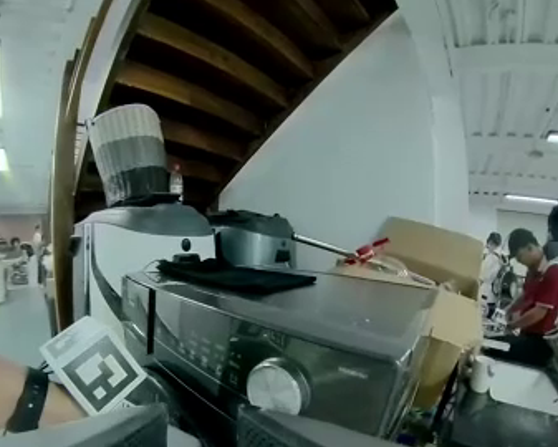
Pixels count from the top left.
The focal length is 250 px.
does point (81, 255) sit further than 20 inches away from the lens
yes
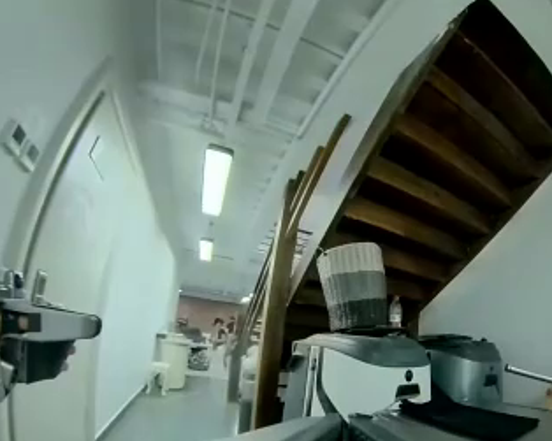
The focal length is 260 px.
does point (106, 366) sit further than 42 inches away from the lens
yes
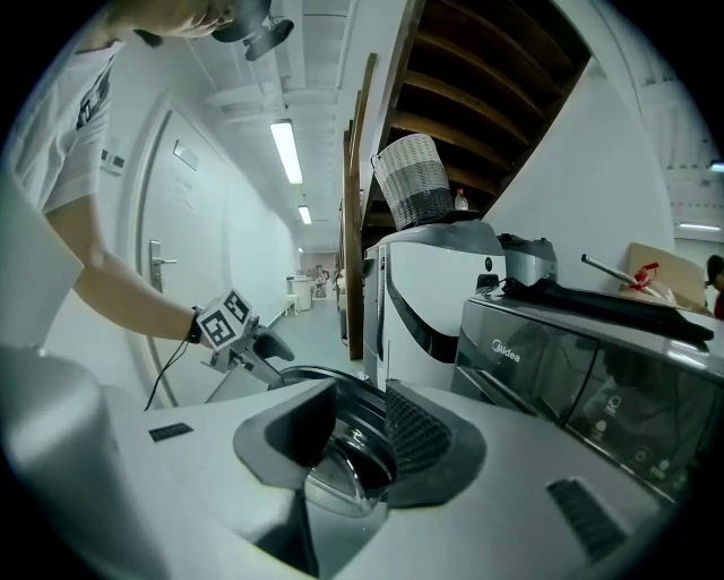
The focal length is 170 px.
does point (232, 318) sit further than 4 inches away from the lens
yes
